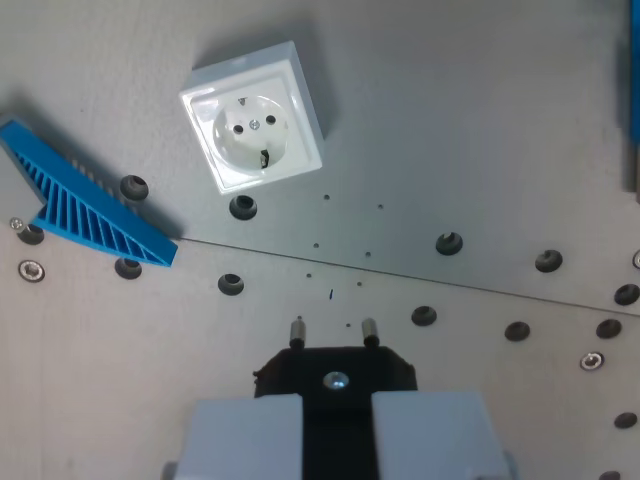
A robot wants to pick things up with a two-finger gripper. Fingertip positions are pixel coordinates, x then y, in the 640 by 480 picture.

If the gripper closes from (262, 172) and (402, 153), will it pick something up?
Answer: No

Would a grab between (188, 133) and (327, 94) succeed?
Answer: Yes

